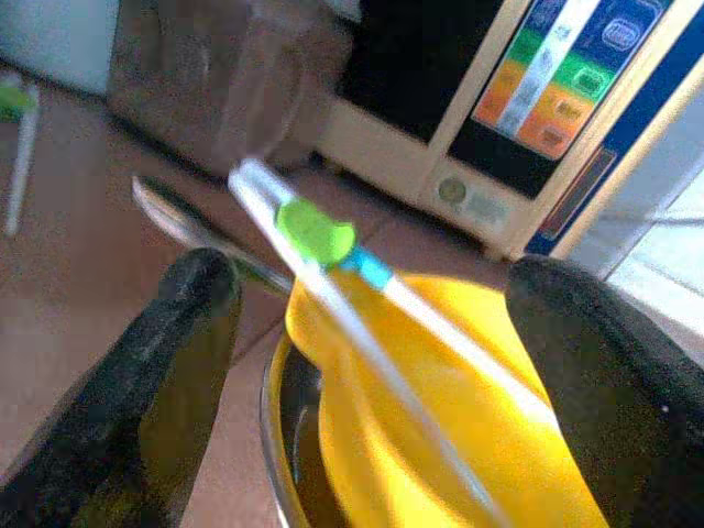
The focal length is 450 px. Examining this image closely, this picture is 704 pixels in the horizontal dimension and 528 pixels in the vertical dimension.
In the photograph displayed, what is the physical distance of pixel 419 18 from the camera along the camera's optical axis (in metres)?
0.282

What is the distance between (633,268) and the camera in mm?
454

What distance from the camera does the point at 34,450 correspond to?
54 mm

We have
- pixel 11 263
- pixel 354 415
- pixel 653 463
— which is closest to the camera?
pixel 653 463

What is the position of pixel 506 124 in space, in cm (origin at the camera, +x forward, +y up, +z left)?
(29.1, 9.0, -9.8)

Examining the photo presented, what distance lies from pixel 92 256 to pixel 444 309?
0.145 metres

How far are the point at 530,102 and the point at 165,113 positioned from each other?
22.1 cm

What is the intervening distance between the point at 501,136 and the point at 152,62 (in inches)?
8.44

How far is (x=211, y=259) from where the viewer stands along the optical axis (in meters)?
0.091

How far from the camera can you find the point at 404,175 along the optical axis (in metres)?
0.322

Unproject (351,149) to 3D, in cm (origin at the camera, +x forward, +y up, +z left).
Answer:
(32.6, 8.3, 0.3)

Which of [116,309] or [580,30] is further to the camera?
[580,30]

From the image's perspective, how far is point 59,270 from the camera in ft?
0.564

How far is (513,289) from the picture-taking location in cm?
10.2

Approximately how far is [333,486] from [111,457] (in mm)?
76

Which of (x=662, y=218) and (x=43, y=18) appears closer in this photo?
(x=43, y=18)

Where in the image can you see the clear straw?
[363, 331]

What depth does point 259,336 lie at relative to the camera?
187mm
